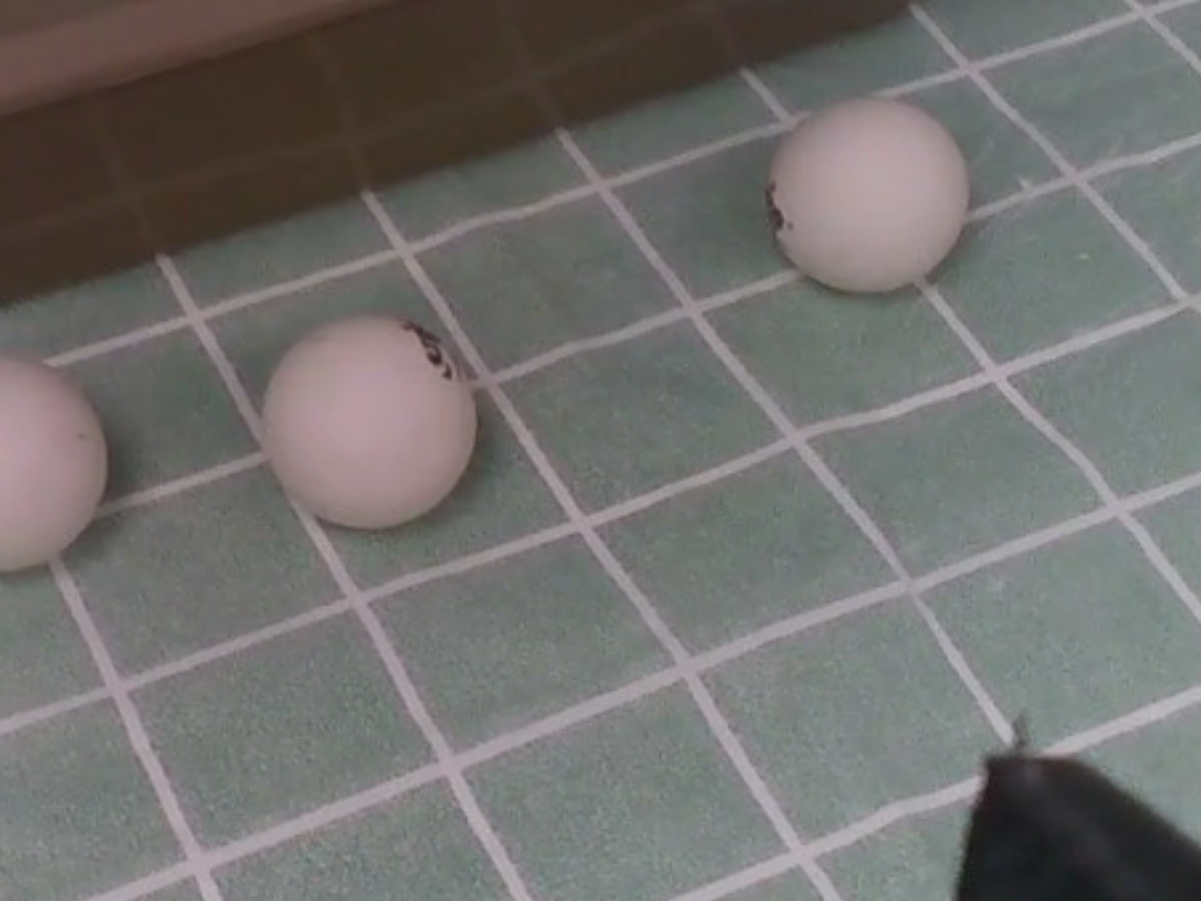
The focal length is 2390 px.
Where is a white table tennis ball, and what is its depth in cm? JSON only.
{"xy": [370, 423], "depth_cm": 42.9}
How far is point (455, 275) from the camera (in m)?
0.500
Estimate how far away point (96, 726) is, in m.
0.422
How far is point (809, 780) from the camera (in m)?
0.420
